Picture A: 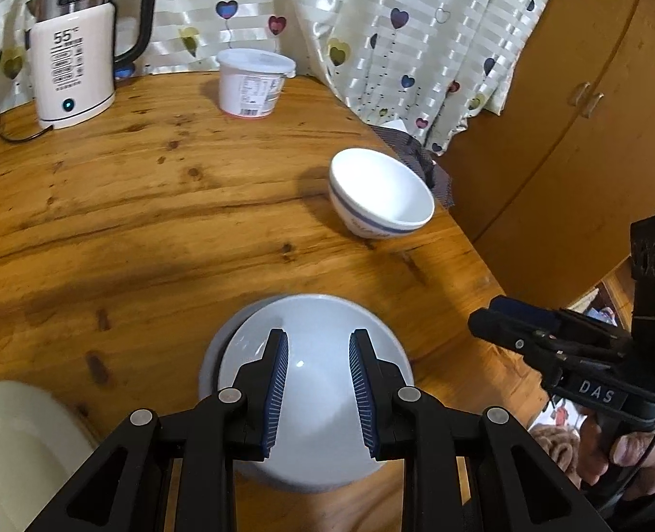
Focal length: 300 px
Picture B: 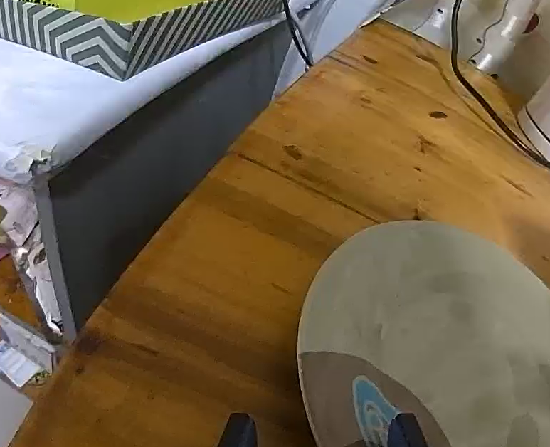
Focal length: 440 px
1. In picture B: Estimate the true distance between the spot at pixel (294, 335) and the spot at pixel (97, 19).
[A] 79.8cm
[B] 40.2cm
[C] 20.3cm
C
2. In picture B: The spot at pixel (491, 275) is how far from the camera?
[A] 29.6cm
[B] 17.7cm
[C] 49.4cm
B
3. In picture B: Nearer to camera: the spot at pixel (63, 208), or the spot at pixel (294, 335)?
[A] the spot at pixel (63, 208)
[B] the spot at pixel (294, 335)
B
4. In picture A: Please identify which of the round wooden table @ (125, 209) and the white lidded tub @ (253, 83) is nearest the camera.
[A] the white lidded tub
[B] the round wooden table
B
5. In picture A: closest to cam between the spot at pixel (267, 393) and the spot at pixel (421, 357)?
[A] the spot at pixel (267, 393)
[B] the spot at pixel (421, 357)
A
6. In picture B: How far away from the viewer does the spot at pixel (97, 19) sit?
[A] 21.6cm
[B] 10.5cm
A
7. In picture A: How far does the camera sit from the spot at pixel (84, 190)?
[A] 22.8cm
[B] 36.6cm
A
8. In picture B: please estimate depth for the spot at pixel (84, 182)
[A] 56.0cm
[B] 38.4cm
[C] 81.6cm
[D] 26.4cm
D
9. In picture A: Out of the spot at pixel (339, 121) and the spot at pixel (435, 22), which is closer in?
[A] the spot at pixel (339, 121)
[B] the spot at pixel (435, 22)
A
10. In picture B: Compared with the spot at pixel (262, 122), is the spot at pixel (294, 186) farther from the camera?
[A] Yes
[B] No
B
